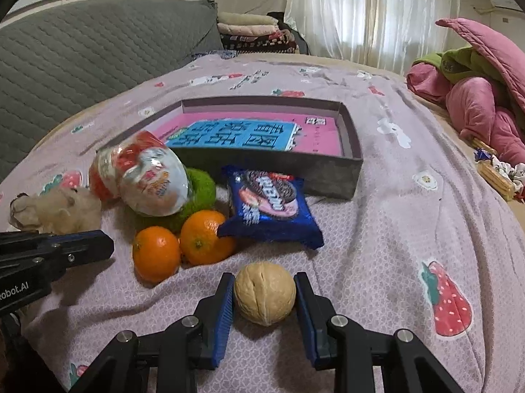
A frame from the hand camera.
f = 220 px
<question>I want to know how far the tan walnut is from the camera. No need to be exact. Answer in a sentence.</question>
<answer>The distance between the camera and the tan walnut comes out to 98 mm.</answer>
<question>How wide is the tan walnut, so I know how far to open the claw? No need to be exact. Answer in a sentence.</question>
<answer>Side to side, the width of the tan walnut is about 29 mm.</answer>
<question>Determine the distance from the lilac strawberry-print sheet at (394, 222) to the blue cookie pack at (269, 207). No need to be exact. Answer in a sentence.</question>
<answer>A straight line from the lilac strawberry-print sheet to the blue cookie pack would be 103 mm long.</answer>
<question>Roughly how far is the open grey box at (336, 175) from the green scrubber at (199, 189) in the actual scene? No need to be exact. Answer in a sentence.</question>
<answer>The distance of the open grey box from the green scrubber is about 110 mm.</answer>
